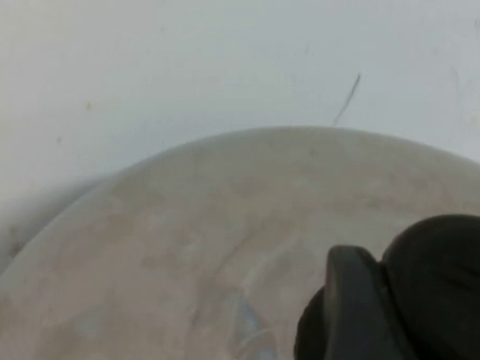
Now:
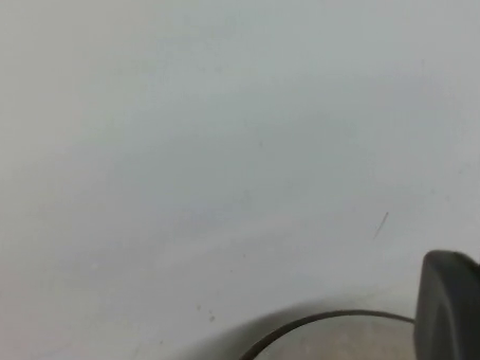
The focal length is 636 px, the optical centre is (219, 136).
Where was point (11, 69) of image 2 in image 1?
out of view
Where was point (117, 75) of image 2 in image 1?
out of view
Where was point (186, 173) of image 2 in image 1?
out of view
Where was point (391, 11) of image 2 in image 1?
out of view
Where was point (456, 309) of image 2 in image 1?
on the gripper
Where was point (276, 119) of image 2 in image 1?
out of view
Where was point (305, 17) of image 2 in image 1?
out of view
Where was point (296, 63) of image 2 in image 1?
out of view
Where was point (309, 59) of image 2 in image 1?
out of view
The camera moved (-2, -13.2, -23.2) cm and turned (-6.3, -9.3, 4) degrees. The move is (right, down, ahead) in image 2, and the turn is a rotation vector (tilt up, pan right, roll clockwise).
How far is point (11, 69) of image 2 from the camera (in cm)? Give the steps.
In image 1: out of view, so can't triangulate
Depth by eye: about 30.1 cm
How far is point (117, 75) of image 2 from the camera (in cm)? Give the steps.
In image 1: out of view, so can't triangulate
Depth by eye: about 32.1 cm
